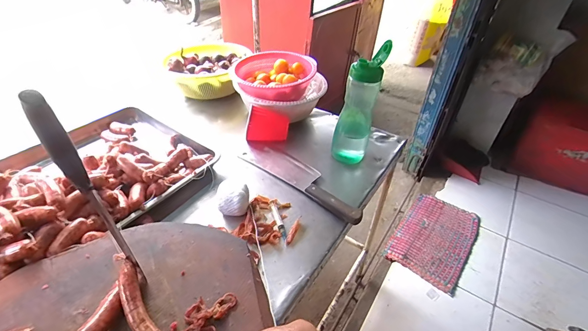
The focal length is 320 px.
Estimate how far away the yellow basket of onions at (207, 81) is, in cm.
103.9
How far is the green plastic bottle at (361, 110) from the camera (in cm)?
76.0
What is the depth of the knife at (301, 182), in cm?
75.7
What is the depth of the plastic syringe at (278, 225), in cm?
64.6
